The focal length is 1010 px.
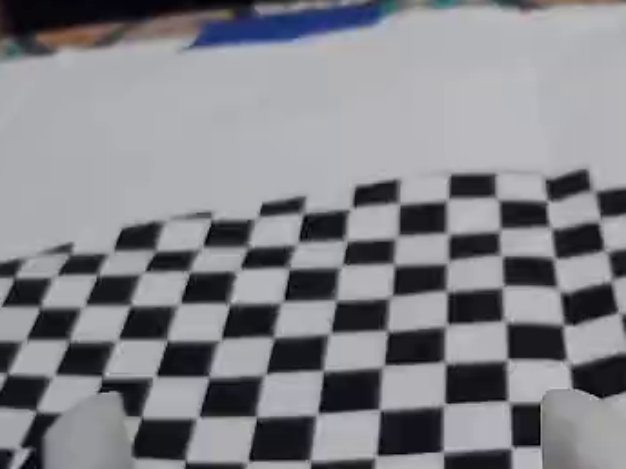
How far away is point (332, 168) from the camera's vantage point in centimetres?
44.7

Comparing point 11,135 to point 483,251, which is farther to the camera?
point 11,135

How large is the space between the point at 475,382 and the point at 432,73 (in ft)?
0.794

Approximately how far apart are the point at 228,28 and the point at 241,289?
0.929 feet

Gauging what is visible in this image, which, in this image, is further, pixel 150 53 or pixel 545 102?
pixel 150 53

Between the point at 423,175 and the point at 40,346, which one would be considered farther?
the point at 423,175

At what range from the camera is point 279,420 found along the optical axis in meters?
0.314

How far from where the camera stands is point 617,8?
569 millimetres

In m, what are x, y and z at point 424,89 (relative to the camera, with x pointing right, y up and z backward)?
(0.056, 0.073, -0.502)

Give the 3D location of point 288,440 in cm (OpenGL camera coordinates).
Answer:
(-0.9, -6.4, -30.5)

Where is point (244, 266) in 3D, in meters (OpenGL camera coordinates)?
(-0.027, -0.012, -0.392)

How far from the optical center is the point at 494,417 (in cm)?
29.8

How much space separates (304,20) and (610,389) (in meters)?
0.373

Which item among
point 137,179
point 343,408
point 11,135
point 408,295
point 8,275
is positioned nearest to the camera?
point 343,408

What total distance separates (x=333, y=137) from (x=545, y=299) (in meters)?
0.161

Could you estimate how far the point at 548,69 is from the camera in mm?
504

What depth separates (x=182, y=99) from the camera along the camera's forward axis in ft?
1.755

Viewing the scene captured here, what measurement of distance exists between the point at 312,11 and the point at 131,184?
215 mm

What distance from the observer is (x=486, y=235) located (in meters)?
0.385

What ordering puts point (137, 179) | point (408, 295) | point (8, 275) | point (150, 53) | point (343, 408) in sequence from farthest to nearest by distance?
point (150, 53)
point (137, 179)
point (8, 275)
point (408, 295)
point (343, 408)

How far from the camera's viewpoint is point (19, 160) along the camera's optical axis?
50.4cm

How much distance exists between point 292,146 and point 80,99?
15.9cm

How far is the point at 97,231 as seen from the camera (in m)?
0.431
